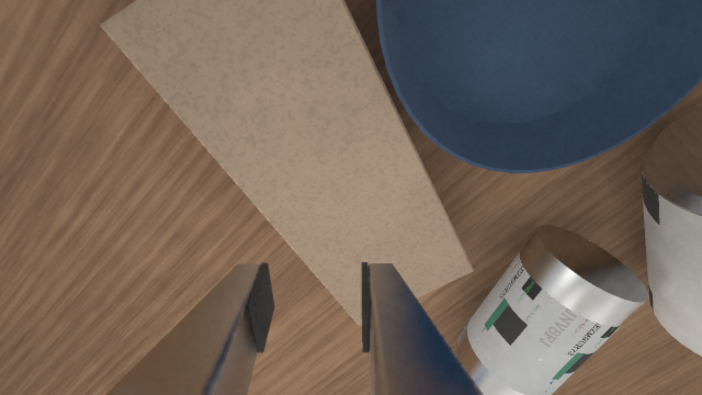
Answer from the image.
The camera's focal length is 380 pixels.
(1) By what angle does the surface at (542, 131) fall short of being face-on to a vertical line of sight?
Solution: Roughly 66 degrees.
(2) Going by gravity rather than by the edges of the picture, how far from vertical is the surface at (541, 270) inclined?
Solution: Roughly 8 degrees.
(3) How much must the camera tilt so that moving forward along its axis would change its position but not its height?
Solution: Roughly 56 degrees.
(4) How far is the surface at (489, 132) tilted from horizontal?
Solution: Roughly 66 degrees.
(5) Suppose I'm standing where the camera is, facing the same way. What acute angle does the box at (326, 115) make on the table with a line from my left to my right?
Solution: Roughly 62 degrees.
